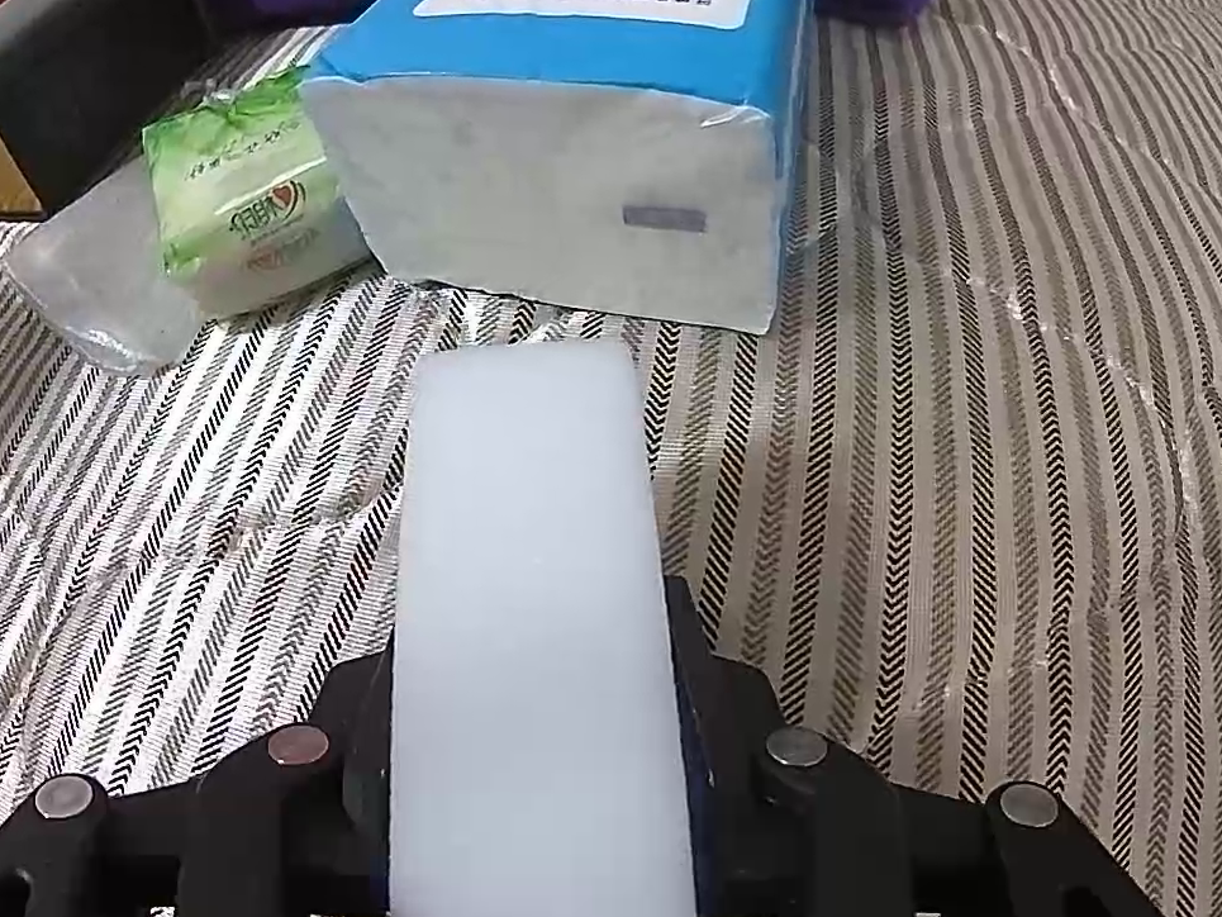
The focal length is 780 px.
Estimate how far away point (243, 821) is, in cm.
6.1
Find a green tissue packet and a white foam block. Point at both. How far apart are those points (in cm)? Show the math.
Green tissue packet: at (255, 198), depth: about 15.9 cm
White foam block: at (533, 654), depth: about 8.0 cm
Offset in the image plane: about 9.5 cm
Depth offset = 15.9 - 8.0 = 7.9 cm
Distance = sqrt(offset in the image plane^2 + depth offset^2) = sqrt(9.5^2 + 7.9^2) = 12.4 cm
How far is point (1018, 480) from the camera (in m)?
0.13
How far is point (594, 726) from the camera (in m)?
0.07
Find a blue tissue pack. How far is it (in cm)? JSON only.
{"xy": [597, 96], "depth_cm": 11.8}
